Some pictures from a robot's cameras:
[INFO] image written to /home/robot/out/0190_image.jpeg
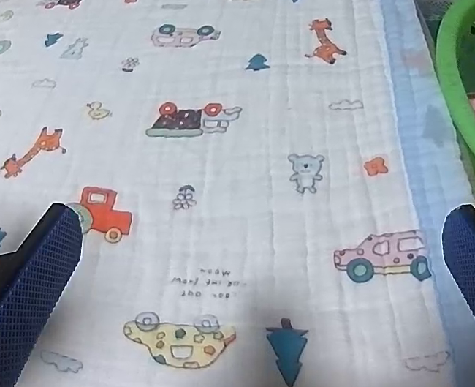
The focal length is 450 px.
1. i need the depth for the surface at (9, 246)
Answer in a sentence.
I'd estimate 9.3 inches.
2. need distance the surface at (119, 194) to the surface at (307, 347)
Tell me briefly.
Roughly 5.2 inches in a straight line.
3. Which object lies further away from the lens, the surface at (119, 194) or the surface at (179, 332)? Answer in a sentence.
The surface at (119, 194) sits farther back.
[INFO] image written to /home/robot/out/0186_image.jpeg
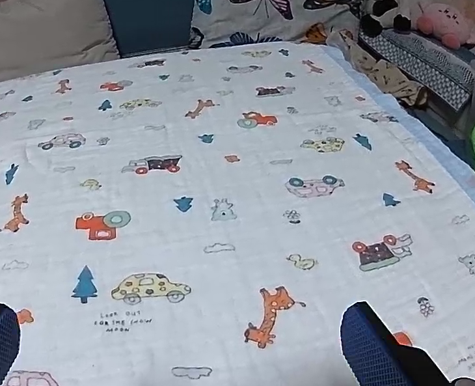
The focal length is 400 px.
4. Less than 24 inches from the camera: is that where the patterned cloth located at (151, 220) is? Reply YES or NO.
YES.
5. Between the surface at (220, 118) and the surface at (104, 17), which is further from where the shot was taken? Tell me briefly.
the surface at (104, 17)
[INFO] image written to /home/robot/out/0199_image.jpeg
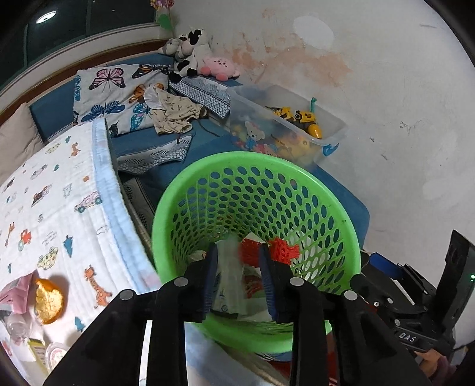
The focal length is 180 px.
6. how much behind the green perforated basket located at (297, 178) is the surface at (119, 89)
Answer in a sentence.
The surface at (119, 89) is 16.0 inches farther back.
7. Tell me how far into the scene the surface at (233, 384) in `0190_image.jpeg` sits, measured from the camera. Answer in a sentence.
Its depth is about 7.4 inches.
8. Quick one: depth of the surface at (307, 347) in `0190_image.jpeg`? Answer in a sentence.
The depth is 7.6 inches.
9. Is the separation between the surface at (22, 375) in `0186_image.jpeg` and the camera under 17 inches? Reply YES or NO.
YES.
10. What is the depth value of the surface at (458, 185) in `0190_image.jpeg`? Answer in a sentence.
The surface at (458, 185) in `0190_image.jpeg` sits about 8.8 inches away.
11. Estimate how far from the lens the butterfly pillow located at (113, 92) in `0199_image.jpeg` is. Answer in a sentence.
I'd say 26.8 inches.
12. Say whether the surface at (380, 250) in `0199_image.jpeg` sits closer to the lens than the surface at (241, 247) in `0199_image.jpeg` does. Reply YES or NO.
NO.
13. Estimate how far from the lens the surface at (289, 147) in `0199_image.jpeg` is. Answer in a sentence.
It's roughly 23.1 inches from the lens.
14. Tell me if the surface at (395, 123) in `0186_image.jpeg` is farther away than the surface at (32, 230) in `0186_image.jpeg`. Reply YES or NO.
YES.
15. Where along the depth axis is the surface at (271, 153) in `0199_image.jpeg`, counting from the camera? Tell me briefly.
25.5 inches or so.
